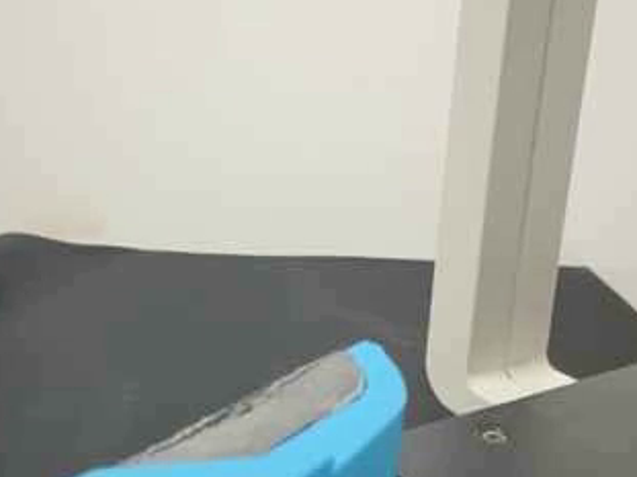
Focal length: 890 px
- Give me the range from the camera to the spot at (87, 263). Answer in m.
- ~0.986 m
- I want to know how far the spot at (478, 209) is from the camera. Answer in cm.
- ~29.9 cm
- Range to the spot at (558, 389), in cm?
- ~29.6 cm
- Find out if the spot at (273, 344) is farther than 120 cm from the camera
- nope
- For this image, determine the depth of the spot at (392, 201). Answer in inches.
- ~42.6 in
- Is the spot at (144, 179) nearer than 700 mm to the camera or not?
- nope
